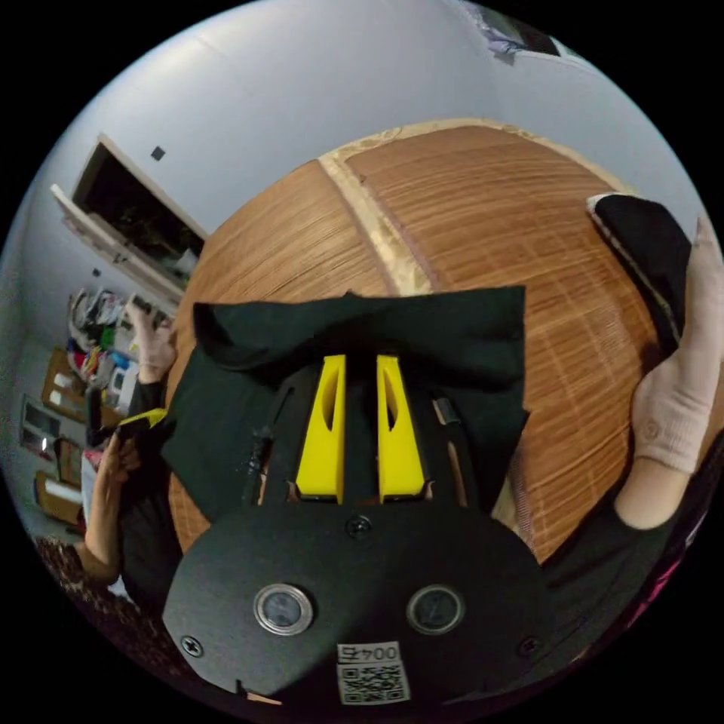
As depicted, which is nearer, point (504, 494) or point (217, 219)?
point (504, 494)

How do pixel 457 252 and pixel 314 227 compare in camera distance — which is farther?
pixel 314 227

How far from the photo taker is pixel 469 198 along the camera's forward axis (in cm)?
31.7

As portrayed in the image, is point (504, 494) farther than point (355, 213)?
No

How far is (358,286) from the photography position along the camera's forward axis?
0.335 metres

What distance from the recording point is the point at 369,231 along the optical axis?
38.3cm

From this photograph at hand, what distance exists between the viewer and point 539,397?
0.596 feet

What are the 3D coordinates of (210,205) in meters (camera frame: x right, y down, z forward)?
(-1.454, -1.535, 1.306)

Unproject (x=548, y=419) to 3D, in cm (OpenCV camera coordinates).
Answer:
(19.9, 5.6, 17.0)

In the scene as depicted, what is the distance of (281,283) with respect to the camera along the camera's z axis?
1.420 ft

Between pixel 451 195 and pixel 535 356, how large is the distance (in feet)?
1.259

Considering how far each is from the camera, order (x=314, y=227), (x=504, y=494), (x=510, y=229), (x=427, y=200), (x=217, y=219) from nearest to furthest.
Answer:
(x=504, y=494)
(x=510, y=229)
(x=427, y=200)
(x=314, y=227)
(x=217, y=219)

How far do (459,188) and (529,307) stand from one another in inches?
13.60

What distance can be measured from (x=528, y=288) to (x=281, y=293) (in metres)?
0.450

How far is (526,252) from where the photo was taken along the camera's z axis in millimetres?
237

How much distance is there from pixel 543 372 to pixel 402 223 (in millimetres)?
357

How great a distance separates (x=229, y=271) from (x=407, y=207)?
0.611 meters

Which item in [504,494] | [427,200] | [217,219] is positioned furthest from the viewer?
[217,219]

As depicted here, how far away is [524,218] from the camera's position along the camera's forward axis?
256 mm

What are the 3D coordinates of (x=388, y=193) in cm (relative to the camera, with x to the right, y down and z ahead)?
(6.1, -43.8, 42.0)

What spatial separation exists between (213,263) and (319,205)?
0.601m

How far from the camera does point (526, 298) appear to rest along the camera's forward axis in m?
0.219

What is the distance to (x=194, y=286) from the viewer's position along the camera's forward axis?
76.3cm
